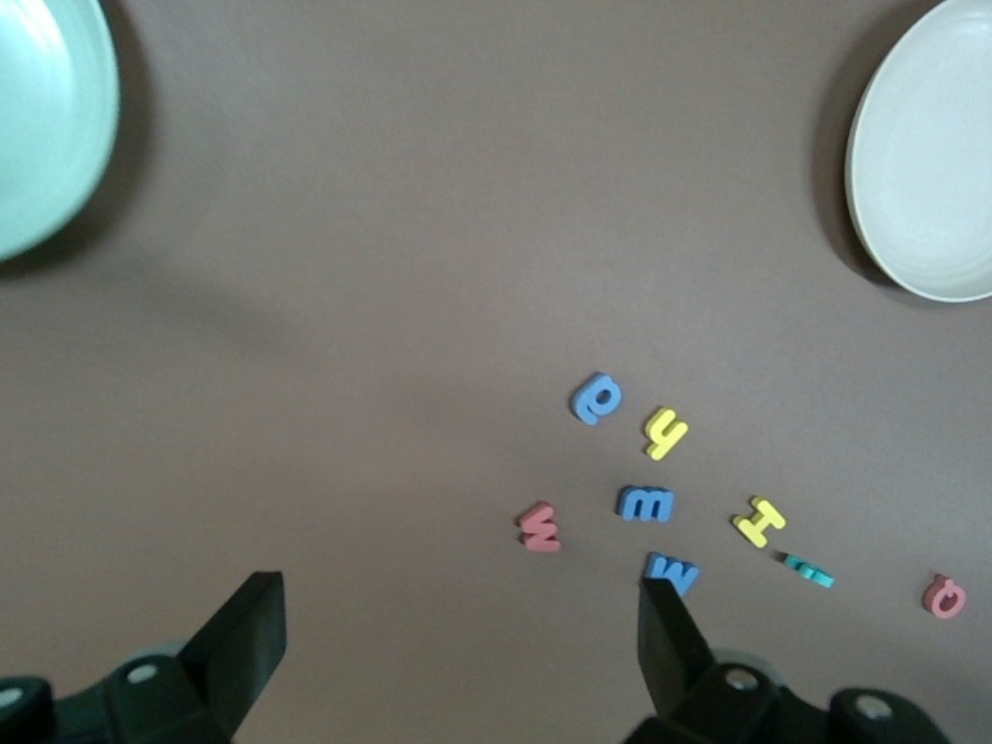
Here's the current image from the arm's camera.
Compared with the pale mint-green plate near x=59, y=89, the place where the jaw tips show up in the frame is lower.
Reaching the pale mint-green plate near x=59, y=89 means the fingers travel 219 millimeters to the left, 199 millimeters up and 163 millimeters forward.
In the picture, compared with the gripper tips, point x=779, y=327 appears higher.
